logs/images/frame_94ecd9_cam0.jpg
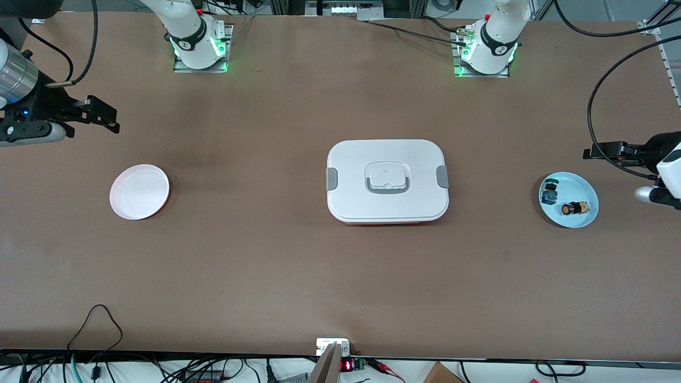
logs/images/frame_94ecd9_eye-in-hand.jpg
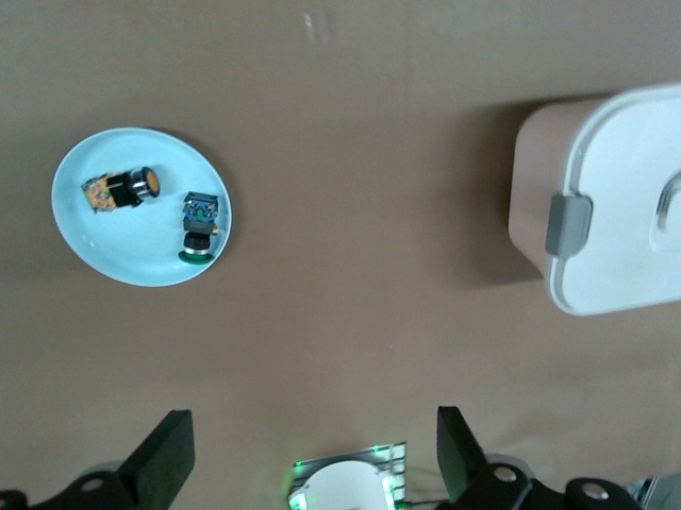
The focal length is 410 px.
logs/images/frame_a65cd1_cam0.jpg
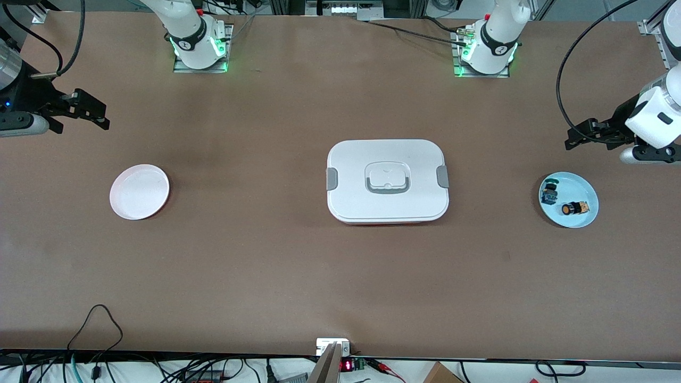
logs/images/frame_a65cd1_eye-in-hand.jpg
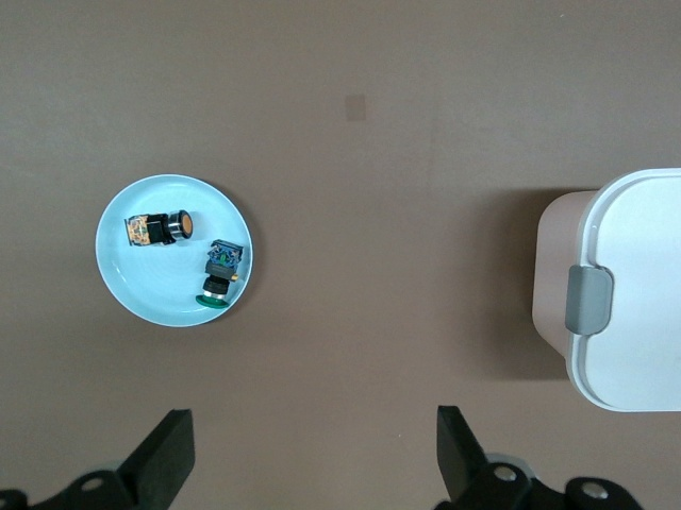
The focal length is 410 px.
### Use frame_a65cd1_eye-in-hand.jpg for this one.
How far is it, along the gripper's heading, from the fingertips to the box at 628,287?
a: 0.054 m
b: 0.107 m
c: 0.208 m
c

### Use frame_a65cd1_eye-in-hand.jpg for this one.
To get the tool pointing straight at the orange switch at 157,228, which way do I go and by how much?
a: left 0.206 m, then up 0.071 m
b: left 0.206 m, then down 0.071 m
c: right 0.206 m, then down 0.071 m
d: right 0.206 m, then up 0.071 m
a

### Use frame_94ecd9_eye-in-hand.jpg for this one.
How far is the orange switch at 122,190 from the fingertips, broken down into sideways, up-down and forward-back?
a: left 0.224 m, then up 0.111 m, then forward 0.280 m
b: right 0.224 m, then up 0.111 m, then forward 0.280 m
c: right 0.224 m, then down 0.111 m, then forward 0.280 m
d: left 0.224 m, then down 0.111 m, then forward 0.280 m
a

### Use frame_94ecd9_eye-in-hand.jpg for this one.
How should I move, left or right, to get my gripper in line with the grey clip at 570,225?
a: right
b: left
a

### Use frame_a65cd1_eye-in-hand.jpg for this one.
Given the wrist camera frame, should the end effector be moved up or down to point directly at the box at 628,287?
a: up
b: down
a

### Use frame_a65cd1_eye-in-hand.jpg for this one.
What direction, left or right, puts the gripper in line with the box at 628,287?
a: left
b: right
b

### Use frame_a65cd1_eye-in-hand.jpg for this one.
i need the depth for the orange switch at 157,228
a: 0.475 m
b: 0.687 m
a

